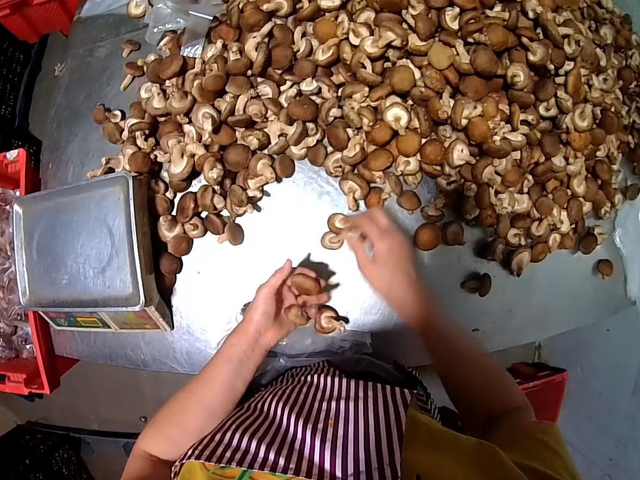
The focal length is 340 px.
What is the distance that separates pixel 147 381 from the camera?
4.685ft

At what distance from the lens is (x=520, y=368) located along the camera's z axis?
1.412m

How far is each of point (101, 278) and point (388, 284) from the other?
19.26 inches

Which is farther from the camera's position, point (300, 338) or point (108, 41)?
point (108, 41)

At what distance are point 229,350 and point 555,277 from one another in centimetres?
72.8

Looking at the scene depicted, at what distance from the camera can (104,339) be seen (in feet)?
2.001

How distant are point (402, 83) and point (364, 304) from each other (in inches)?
15.87

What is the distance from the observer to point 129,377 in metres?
1.377

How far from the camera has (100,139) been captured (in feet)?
2.005

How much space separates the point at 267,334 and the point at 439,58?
1.655 feet

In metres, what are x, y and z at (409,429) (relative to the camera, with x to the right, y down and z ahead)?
(0.084, 0.170, 0.261)

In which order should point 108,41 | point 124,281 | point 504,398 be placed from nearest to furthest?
point 504,398, point 124,281, point 108,41

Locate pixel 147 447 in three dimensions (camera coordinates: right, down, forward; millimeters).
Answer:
(-206, 267, 322)

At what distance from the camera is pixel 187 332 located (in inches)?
24.45

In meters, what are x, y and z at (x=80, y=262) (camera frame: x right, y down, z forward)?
(-0.444, 0.050, 0.512)

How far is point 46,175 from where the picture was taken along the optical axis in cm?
60.7

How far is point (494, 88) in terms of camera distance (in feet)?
1.565

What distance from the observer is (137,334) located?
61.4cm

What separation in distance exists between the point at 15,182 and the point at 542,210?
4.482 feet

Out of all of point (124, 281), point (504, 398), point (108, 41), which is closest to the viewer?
point (504, 398)

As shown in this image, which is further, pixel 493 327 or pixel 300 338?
pixel 493 327

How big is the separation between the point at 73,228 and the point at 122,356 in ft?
0.982
